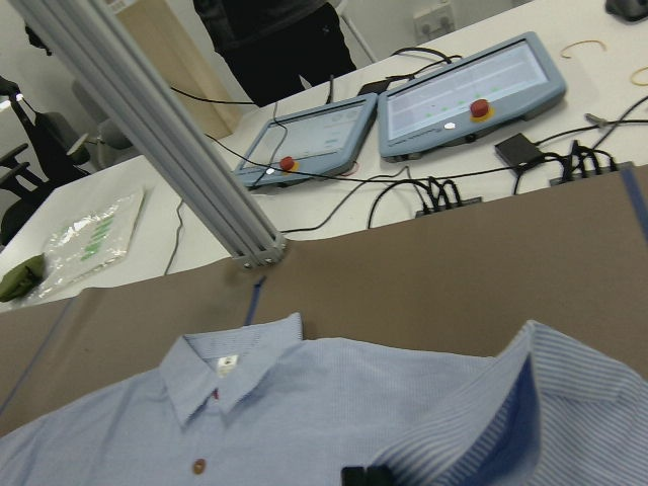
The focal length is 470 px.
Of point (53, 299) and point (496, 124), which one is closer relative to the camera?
point (496, 124)

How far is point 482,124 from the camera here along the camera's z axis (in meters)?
0.713

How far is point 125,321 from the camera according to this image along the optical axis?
25.78 inches

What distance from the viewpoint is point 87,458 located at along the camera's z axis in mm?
501

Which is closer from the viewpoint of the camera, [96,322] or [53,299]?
[96,322]

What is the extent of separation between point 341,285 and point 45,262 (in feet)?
3.343

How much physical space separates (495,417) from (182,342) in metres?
0.405

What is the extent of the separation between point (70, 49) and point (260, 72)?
1155mm

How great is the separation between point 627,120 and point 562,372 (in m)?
0.505

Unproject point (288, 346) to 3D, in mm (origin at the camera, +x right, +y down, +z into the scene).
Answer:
(-36, 103, 456)

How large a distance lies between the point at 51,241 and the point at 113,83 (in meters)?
1.054

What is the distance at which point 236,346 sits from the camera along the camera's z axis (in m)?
0.515

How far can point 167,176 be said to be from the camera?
501 millimetres

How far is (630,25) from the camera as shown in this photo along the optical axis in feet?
2.491

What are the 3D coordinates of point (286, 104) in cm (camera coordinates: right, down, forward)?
(-9.9, -34.4, 117.6)

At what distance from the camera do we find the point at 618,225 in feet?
1.314

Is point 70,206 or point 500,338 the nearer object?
point 500,338

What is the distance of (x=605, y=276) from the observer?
0.374 meters

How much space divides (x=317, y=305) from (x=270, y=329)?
58mm

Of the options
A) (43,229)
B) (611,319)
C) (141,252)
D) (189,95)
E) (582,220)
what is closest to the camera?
(611,319)

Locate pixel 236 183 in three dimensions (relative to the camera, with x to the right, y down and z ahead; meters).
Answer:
(-0.098, -0.064, 0.517)

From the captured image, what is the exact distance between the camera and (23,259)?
1297 mm

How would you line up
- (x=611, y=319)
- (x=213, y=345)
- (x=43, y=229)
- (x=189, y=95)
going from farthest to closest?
(x=43, y=229) > (x=189, y=95) > (x=213, y=345) > (x=611, y=319)
